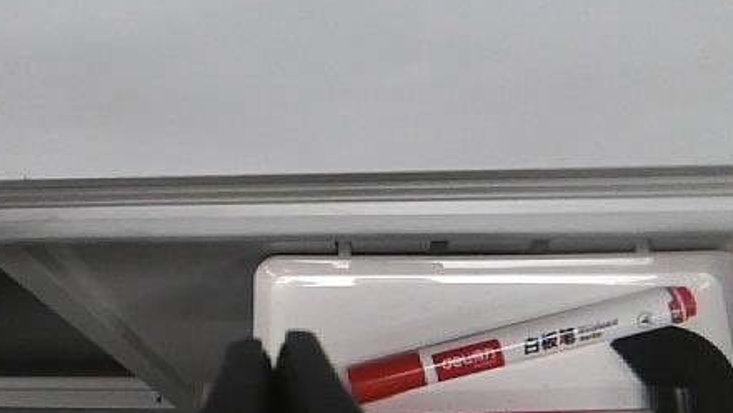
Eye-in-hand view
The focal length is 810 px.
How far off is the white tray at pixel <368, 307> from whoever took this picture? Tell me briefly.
Somewhere near 35.6 cm.
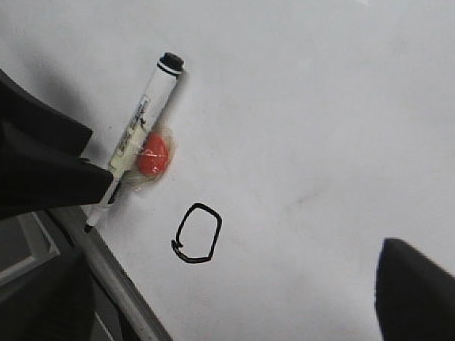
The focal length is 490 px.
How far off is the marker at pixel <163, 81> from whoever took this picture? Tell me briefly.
Somewhere near 29.7 cm.
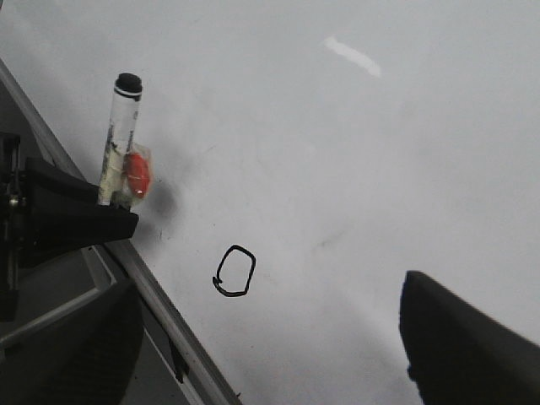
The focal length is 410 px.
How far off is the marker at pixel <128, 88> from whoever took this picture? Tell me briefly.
Somewhere near 23.1 cm.
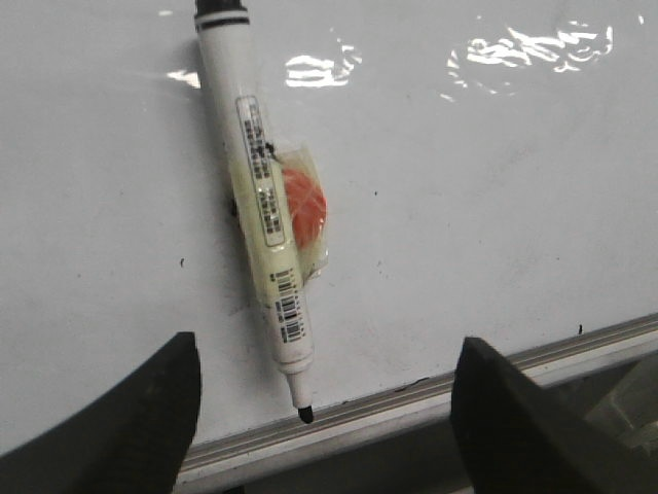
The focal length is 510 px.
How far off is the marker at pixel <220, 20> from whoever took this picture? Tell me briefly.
Somewhere near 14.0 cm.
